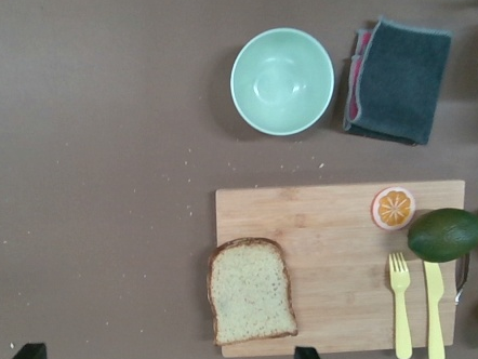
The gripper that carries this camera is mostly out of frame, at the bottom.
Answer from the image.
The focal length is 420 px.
Input: From the wrist cam's point of view, where is the mint green bowl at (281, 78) relative to the gripper's aim, horizontally and vertically?
A. right: 113 mm, up: 173 mm
B. left: 113 mm, down: 173 mm
C. right: 113 mm, down: 173 mm
D. left: 113 mm, up: 173 mm
Output: A
Input: Lateral offset, tool tip to the wooden cutting board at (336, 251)?
A. right: 195 mm
B. left: 195 mm
Output: A
Input: How far off is the wooden cutting board from whoever took this picture?
A. 560 mm
B. 384 mm
C. 264 mm
D. 181 mm
Output: A
